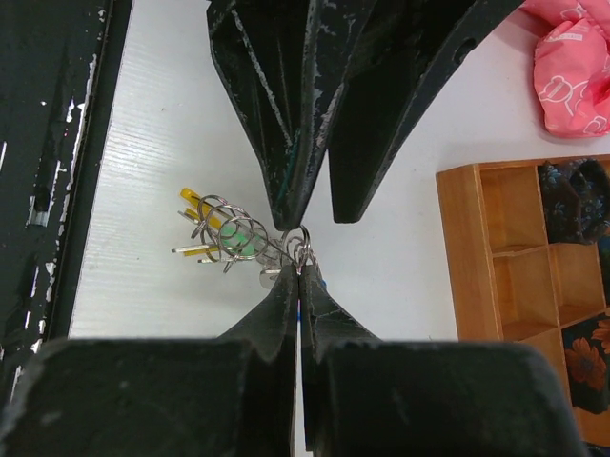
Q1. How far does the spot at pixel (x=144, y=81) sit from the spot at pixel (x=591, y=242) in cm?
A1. ~41.9 cm

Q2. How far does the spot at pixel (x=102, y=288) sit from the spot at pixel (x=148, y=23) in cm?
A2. ~19.4 cm

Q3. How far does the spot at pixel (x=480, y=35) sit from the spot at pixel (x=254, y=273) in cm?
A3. ~22.1 cm

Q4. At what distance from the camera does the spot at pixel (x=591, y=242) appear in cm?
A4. ~35.5 cm

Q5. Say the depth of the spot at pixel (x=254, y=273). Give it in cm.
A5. ~29.2 cm

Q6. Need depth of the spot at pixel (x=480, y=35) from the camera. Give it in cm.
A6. ~11.7 cm

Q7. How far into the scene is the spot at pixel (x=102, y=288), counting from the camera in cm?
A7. ~24.8 cm

